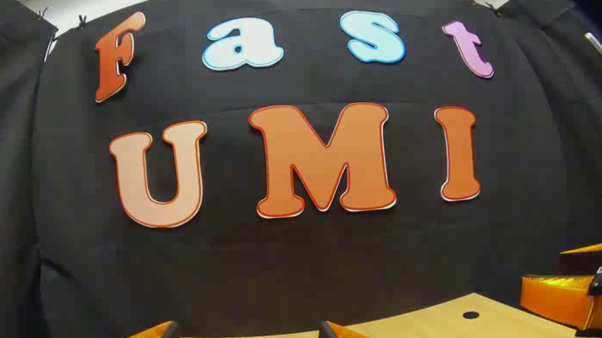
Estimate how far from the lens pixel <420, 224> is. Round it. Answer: roughly 0.75 meters
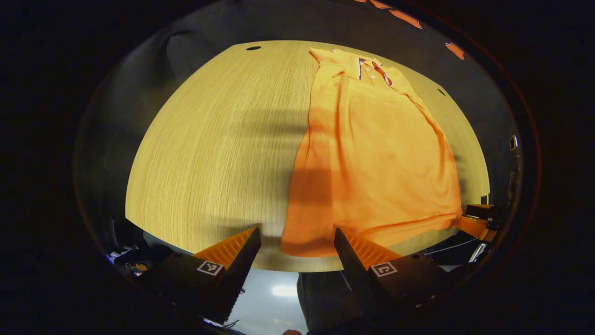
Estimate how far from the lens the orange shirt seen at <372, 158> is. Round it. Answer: roughly 0.19 meters
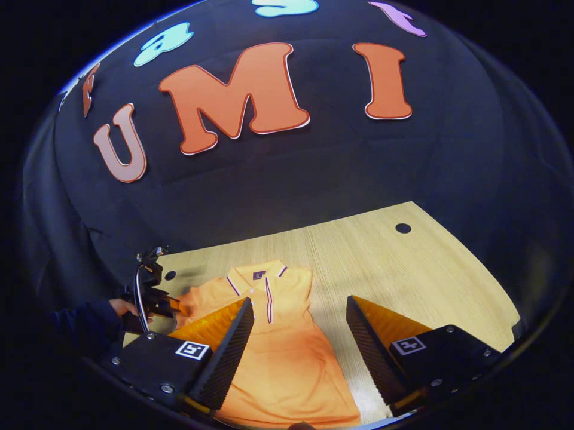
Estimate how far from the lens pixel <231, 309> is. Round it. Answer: roughly 0.12 meters
